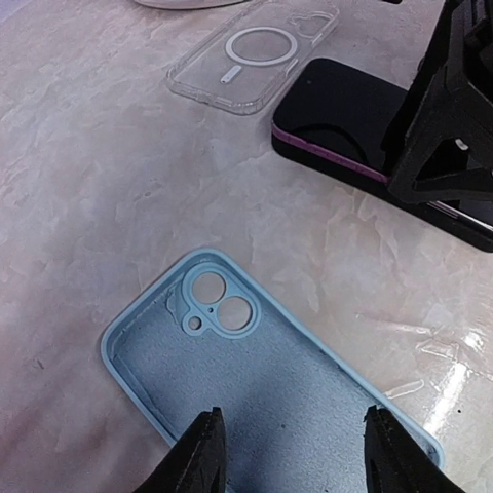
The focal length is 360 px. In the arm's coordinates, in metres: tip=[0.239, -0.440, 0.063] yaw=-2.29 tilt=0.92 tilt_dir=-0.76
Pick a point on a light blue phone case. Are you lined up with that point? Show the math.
Light blue phone case: pixel (294, 405)
Going straight down, the gripper lands at: (287, 422)
Error right in the picture: about 0.003 m
Error up in the picture: about 0.008 m
Picture right, in the arm's axes = (cos(yaw), sin(yaw)) = (cos(-2.29), sin(-2.29)) = (-0.659, -0.752)
Picture up, in the arm's axes = (-sin(yaw), cos(yaw)) = (0.752, -0.659)
Move = error right * picture right + error up * picture up = 0.003 * (-0.659, -0.752) + 0.008 * (0.752, -0.659) = (0.004, -0.008) m
Target = tip + move = (0.239, -0.440) + (0.004, -0.008) = (0.243, -0.448) m
Distance to move = sqrt(0.004^2 + (-0.008)^2) = 0.009 m
Lined up (within 0.02 m)? 0.009 < 0.02, so yes
